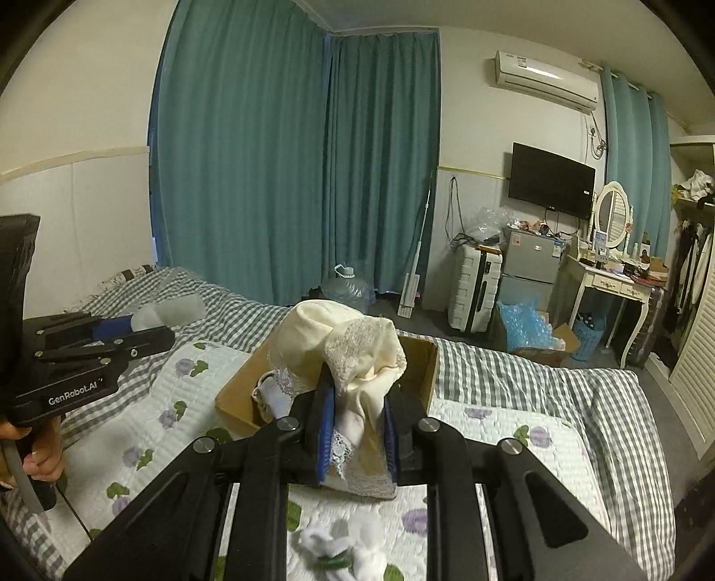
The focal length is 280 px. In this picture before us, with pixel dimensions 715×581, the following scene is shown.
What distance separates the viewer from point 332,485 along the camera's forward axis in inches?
10.06

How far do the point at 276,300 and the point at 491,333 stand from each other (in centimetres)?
148.7

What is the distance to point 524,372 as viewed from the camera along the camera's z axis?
46.9 cm

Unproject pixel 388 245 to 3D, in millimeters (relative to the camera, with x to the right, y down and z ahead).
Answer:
(262, -450, 2252)

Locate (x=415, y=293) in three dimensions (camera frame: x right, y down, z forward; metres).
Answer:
(0.468, -0.048, 2.163)

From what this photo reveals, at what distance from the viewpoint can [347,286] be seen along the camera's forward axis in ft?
5.622

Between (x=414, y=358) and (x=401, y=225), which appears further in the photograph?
(x=401, y=225)

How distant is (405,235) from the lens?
7.234ft

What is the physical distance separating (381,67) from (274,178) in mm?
1397

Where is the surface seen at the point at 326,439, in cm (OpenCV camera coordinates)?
(-0.9, 4.1, 7.4)

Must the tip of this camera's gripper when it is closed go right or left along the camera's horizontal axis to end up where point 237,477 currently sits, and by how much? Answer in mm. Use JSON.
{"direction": "left", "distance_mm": 35}

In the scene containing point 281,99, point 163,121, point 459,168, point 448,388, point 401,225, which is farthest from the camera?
point 401,225

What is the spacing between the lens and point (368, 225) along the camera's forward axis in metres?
2.242

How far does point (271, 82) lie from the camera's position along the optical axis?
122.2 cm

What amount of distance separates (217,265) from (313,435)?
1.428 metres

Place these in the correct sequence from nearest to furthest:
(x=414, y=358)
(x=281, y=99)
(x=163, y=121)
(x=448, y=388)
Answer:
(x=414, y=358), (x=448, y=388), (x=163, y=121), (x=281, y=99)

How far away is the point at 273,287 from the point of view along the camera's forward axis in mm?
1816

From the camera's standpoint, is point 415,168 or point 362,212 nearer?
point 415,168

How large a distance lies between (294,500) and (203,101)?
144.5 cm

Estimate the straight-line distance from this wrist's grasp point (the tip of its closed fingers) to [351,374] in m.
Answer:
0.024

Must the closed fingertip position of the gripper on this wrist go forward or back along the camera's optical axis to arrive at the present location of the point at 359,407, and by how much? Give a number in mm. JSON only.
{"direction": "back", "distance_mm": 30}

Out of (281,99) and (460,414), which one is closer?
(460,414)

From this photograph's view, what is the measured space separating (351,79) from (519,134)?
144.9 cm

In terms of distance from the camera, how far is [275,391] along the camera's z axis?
320mm

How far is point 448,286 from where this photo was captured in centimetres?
217.0

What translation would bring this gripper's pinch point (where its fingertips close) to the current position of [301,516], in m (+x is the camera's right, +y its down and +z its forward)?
(-0.064, 0.210, 0.107)

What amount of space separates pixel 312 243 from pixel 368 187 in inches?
25.68
